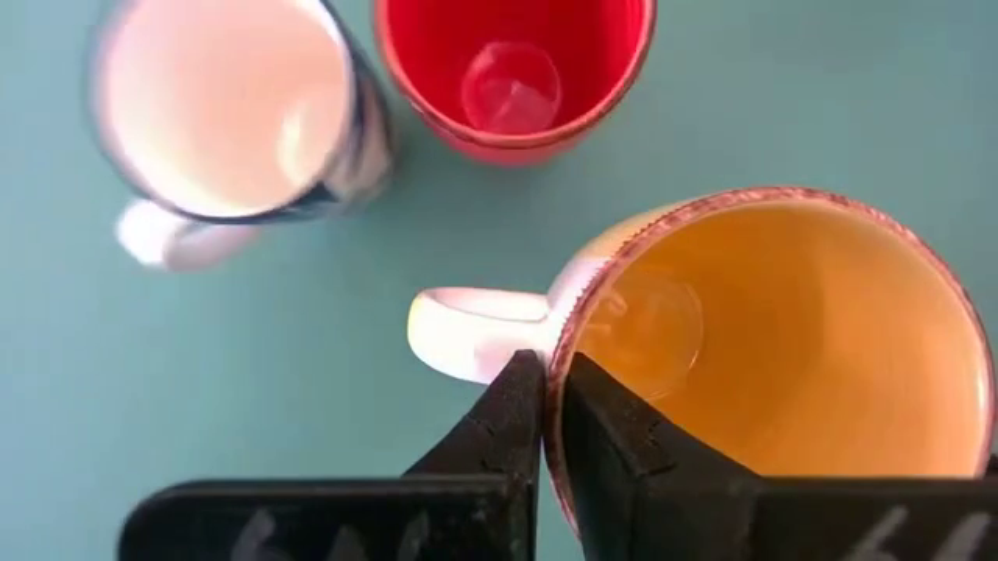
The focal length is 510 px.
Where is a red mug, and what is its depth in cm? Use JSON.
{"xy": [515, 69], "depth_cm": 25.4}
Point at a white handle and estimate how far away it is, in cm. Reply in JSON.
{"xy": [175, 243], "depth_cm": 17.8}
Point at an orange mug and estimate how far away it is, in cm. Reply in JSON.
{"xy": [760, 303], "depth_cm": 14.0}
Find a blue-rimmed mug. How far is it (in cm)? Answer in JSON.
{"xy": [240, 111], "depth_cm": 15.8}
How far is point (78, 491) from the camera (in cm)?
27.8
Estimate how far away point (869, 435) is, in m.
0.118
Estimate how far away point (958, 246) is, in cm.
26.1
